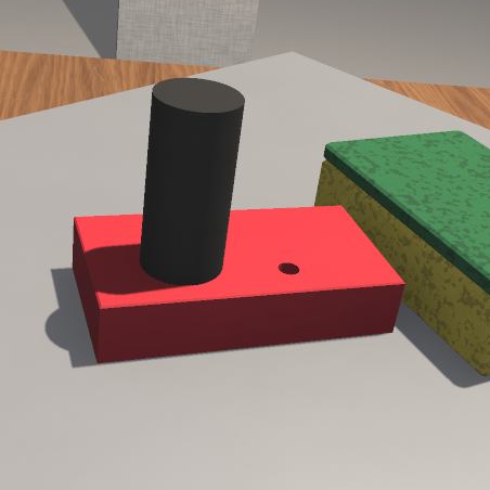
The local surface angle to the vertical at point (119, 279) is 90 deg.
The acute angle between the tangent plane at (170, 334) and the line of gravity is 0 deg.
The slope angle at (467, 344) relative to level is 90 deg.
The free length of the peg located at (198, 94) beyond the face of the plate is 5 centimetres.
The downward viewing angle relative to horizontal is 31 deg.
